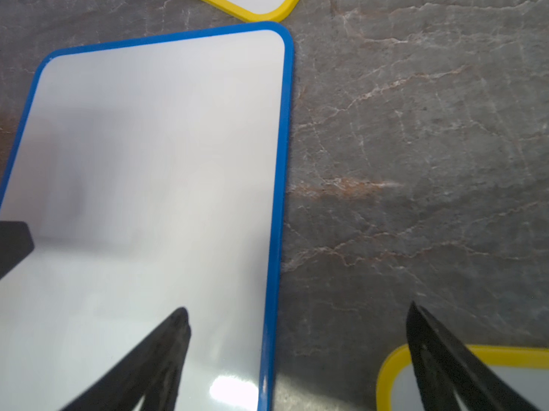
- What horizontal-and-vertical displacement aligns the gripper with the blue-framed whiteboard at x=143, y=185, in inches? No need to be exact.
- left by 4 inches, up by 1 inch
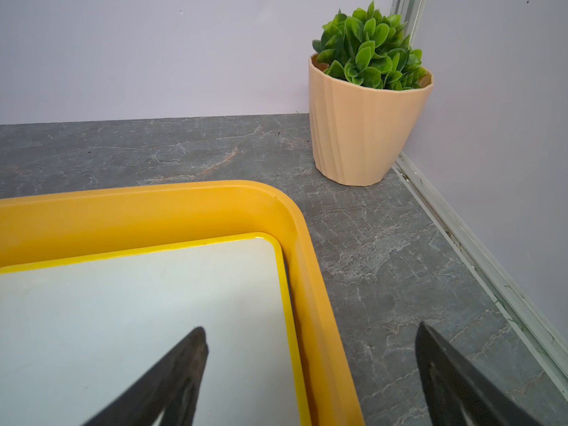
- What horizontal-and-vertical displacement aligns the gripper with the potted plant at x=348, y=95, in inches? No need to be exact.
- right by 1 inch, up by 3 inches
